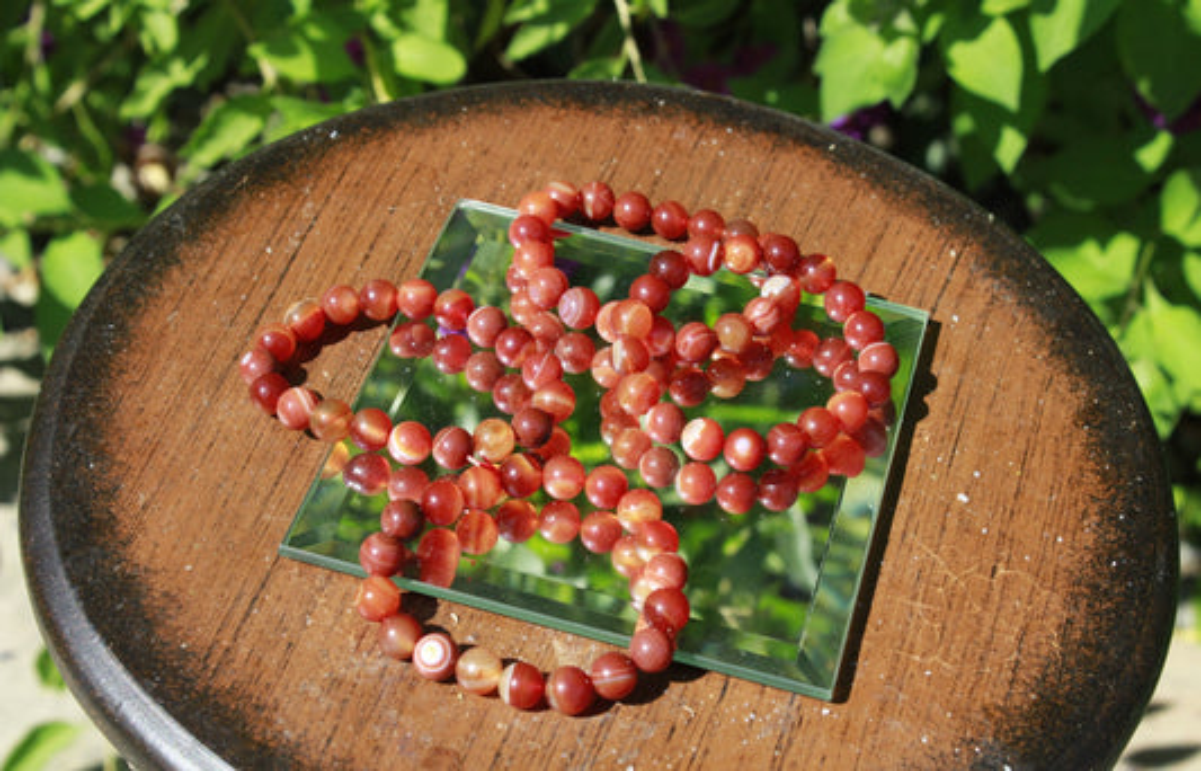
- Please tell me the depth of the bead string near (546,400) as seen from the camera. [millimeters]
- 379mm or so.
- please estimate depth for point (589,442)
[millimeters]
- 384mm.
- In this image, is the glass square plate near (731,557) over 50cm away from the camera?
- No.
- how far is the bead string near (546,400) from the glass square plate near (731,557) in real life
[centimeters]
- Somewhere around 5.7cm.
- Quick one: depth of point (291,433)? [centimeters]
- I'd say 37.8cm.
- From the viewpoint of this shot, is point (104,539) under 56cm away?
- Yes.
